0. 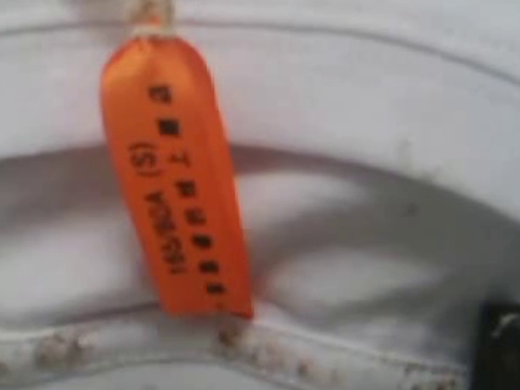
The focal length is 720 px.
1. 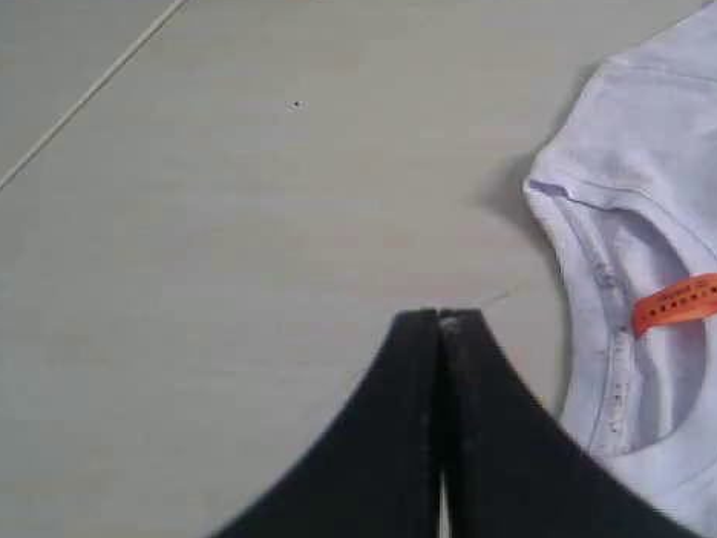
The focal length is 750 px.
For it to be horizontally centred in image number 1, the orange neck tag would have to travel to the left.
